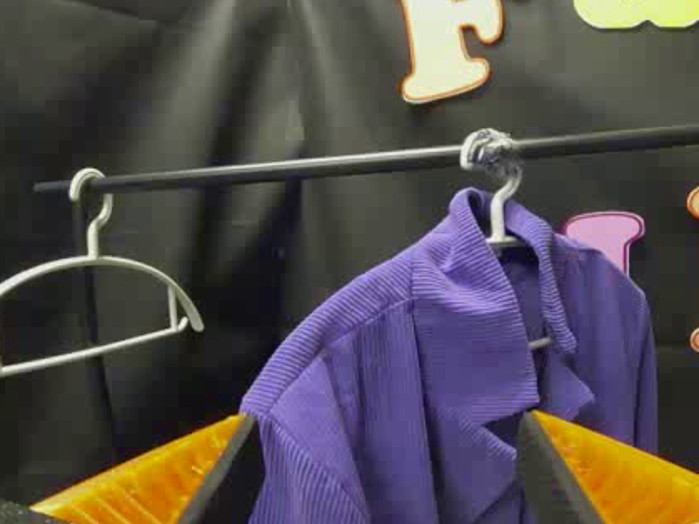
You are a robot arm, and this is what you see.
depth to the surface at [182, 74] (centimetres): 79.2
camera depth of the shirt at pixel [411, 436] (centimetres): 27.9
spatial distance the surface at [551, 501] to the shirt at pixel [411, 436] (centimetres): 17.6
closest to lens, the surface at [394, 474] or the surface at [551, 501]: surface at [551, 501]
